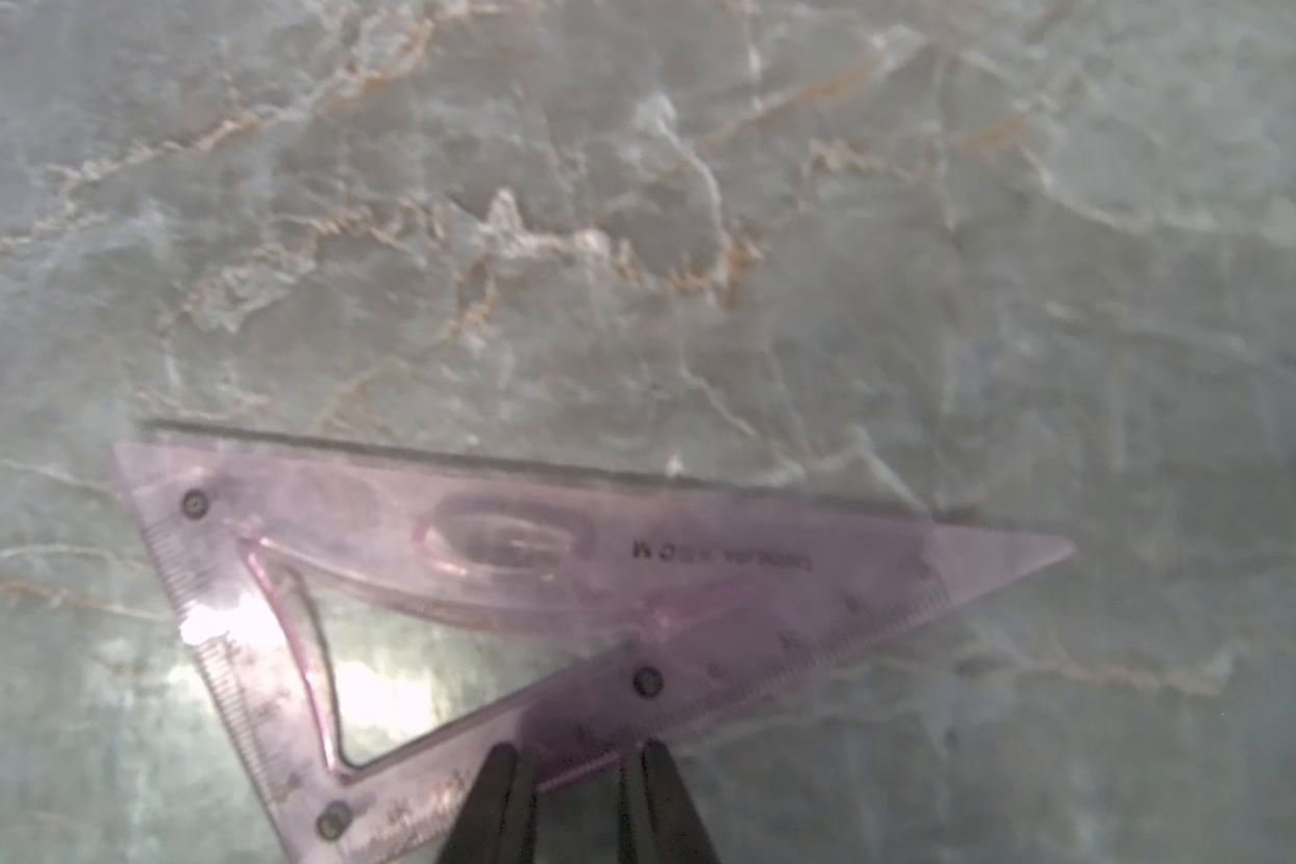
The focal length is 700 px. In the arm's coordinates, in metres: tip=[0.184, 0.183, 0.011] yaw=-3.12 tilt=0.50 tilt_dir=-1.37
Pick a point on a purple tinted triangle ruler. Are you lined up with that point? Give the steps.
Purple tinted triangle ruler: at (741, 587)
Spot straight below the gripper: (573, 778)
Error right in the picture ≈ 0.024 m
Error up in the picture ≈ 0.025 m
Picture right, in the arm's axes = (cos(yaw), sin(yaw)) = (cos(-3.12), sin(-3.12)) = (-1.000, -0.022)
Picture up, in the arm's axes = (-sin(yaw), cos(yaw)) = (0.022, -1.000)
Move = error right * picture right + error up * picture up = 0.024 * (-1.000, -0.022) + 0.025 * (0.022, -1.000) = (-0.023, -0.026) m
Target = tip + move = (0.184, 0.183) + (-0.023, -0.026) = (0.161, 0.157) m
Length of the move = sqrt((-0.023)^2 + (-0.026)^2) = 0.035 m
Lined up (within 0.02 m)? 0.035 >= 0.02, so no
